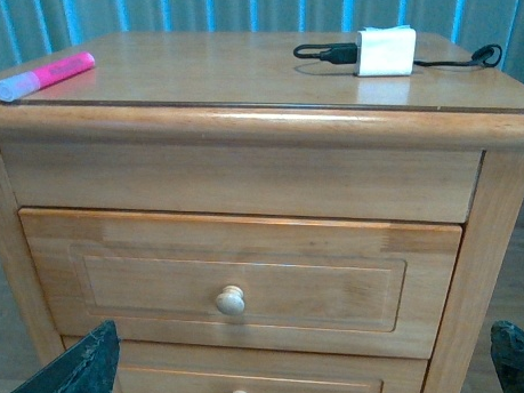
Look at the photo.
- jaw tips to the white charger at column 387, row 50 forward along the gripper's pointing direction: 0.33 meters
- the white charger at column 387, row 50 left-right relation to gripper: right
